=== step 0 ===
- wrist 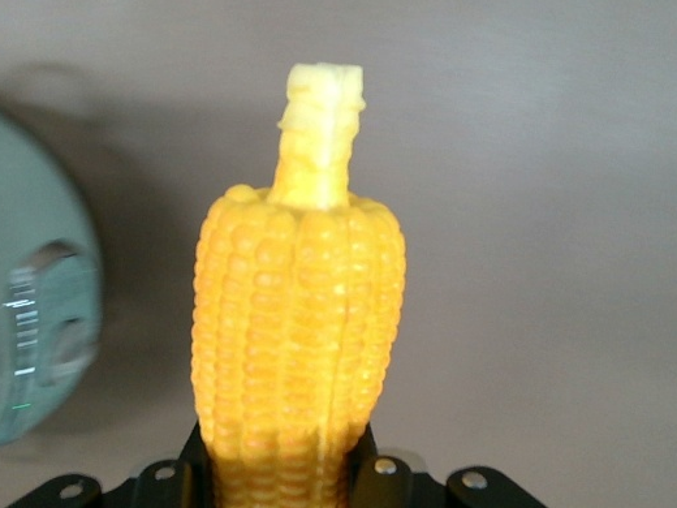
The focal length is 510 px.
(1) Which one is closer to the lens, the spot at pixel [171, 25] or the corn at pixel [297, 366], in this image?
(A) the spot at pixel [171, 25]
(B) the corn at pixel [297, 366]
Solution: B
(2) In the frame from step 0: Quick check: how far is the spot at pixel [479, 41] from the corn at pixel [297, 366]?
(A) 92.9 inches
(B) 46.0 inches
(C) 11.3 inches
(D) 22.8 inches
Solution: C
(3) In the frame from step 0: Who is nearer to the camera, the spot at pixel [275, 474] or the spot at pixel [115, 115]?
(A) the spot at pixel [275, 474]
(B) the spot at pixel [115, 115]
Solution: A
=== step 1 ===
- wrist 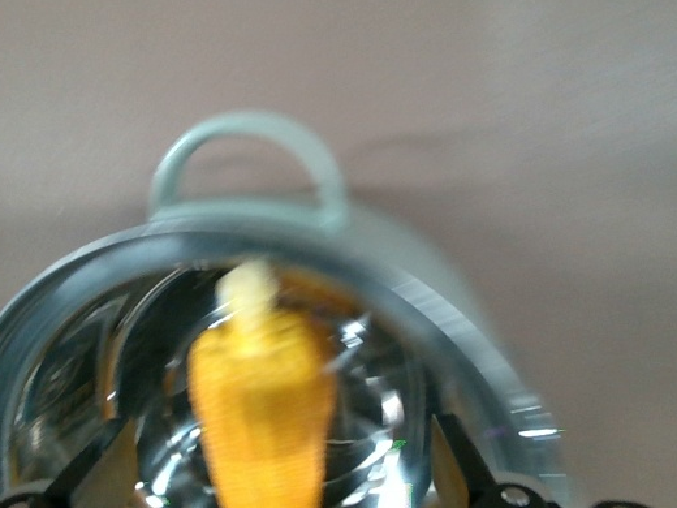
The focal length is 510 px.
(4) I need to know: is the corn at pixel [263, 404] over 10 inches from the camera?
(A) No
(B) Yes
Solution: A
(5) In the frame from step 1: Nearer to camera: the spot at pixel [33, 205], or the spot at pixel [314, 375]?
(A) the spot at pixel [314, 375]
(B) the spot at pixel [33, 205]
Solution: A
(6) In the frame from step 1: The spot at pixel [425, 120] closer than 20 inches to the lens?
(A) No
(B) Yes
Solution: B
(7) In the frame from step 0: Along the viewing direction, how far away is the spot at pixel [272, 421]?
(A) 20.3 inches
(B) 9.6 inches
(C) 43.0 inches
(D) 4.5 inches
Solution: D
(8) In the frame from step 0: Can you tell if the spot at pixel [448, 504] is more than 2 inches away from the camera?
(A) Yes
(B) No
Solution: A
